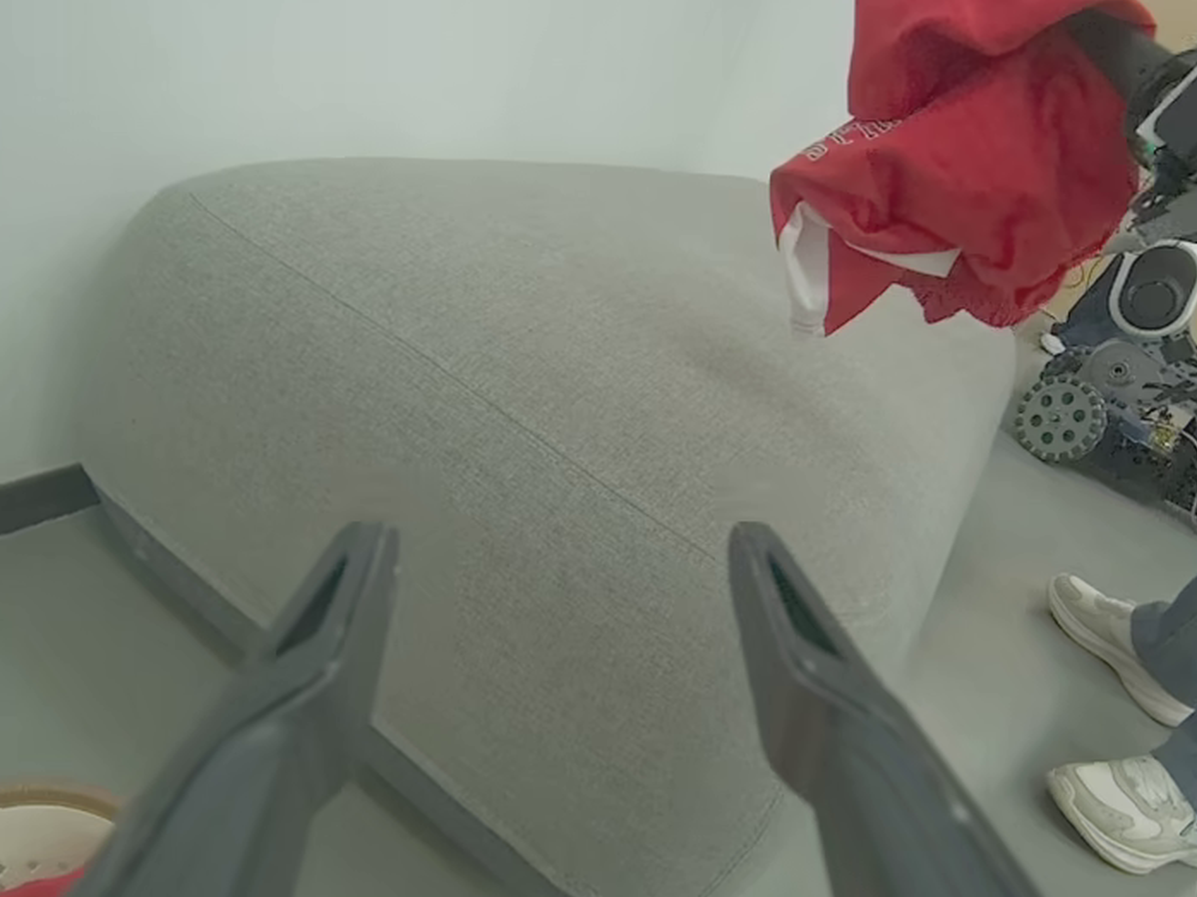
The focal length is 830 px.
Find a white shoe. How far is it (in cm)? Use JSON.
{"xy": [1125, 808], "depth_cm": 80.6}
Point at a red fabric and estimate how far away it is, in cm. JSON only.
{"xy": [973, 165], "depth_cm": 35.9}
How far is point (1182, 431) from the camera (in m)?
1.78
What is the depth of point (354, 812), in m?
0.58
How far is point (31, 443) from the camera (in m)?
0.62
